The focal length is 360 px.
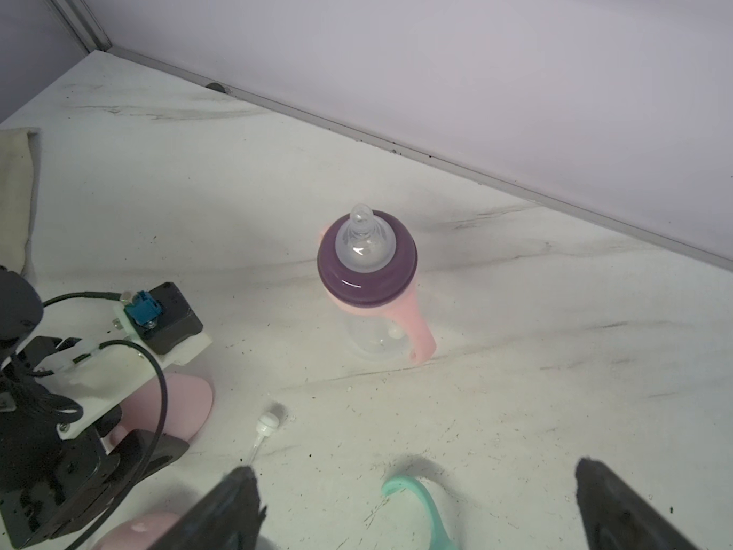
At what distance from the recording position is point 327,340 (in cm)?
36.7

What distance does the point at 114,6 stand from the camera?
22.56 inches

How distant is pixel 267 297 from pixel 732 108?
46.8 cm

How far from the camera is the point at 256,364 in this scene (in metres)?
0.363

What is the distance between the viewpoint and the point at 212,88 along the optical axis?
56.8cm

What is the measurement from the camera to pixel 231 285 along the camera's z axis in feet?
1.326

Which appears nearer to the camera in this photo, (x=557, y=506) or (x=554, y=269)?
(x=557, y=506)

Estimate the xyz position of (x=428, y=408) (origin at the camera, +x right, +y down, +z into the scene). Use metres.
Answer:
(0.059, 0.116, 0.328)

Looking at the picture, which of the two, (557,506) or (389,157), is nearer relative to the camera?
(557,506)

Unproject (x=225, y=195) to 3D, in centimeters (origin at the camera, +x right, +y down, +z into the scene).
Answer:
(-16.5, -8.8, 46.0)

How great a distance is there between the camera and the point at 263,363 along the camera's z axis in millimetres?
363

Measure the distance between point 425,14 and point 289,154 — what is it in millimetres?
225

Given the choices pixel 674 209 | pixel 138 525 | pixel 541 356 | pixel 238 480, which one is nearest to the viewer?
pixel 238 480

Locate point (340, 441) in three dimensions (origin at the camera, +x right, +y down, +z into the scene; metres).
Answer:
(-0.020, 0.138, 0.323)

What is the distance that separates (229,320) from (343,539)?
8.52 inches

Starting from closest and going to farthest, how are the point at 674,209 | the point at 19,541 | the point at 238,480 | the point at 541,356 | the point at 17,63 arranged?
the point at 238,480
the point at 19,541
the point at 541,356
the point at 674,209
the point at 17,63

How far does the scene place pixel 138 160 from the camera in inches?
19.56

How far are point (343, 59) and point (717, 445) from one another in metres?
0.543

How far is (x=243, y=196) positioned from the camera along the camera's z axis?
45.7 centimetres

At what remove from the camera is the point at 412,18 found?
363mm

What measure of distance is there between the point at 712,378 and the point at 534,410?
7.33 inches

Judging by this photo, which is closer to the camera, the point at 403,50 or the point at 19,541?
the point at 19,541
